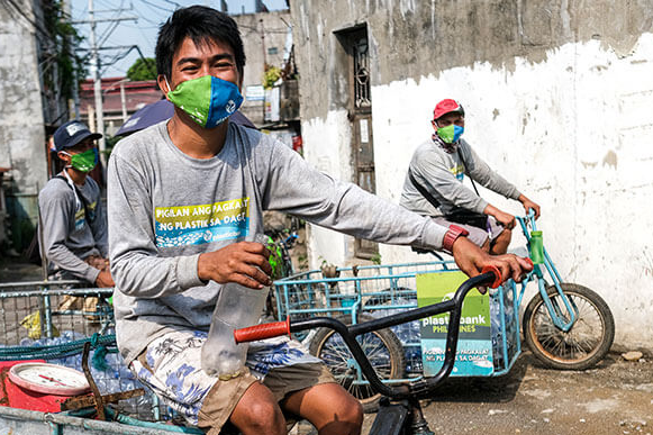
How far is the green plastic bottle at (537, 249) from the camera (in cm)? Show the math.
Endpoints: (535, 230), (537, 264)
Real size ≈ 24.1 cm
Size in the image = √((537 - 535)² + (264 - 230)²) = 34 px
Focal length ≈ 860 px
Depth = focal length · real size / size in the image = 860 · 24.1 / 34 = 609.6 cm
